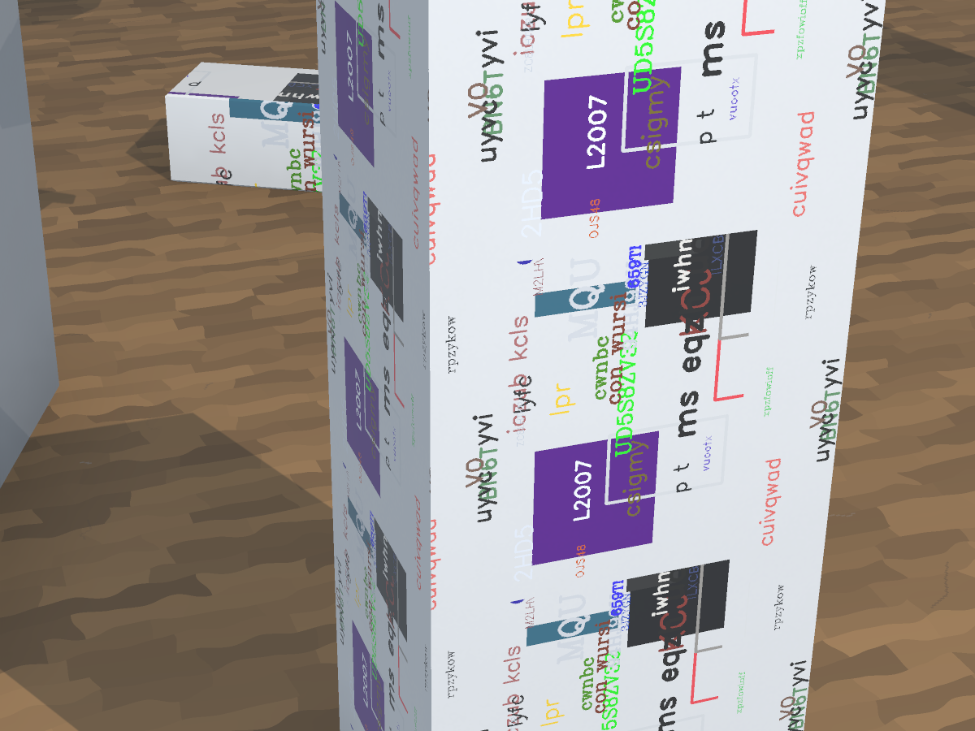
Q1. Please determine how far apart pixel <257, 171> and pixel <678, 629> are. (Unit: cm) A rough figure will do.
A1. About 43 cm, straight-line.

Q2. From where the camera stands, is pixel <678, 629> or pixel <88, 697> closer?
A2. That's pixel <678, 629>.

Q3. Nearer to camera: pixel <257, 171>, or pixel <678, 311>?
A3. It's pixel <678, 311>.

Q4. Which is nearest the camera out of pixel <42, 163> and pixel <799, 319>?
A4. Pixel <799, 319>, by the look of it.

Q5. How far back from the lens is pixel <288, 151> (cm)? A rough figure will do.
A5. It's about 71 cm away.

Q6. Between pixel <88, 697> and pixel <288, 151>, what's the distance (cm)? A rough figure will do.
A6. Straight line: 33 cm.

